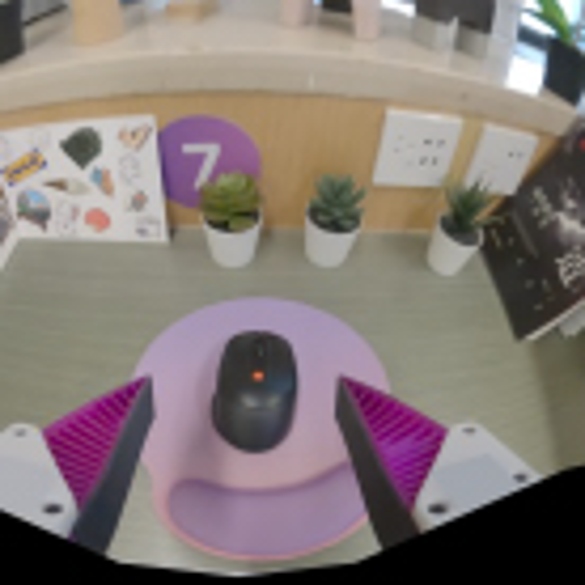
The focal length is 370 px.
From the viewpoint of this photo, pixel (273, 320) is 14 inches away.
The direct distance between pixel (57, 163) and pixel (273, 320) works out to 11 inches.
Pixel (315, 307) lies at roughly 15 inches from the camera.
